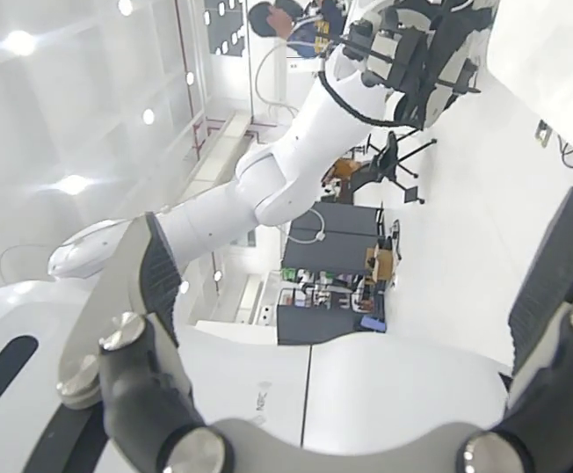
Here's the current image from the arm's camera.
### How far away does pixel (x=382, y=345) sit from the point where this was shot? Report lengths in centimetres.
Approximately 41.2 centimetres.

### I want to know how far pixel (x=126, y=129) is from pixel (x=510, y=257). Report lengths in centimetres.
Approximately 536.0 centimetres.

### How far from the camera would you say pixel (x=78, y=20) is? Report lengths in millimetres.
Approximately 4685 millimetres.

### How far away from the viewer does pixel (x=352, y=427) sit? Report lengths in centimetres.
Approximately 34.1 centimetres.

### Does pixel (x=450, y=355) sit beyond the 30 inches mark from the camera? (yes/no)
No.

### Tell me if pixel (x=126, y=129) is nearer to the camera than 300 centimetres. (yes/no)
No.

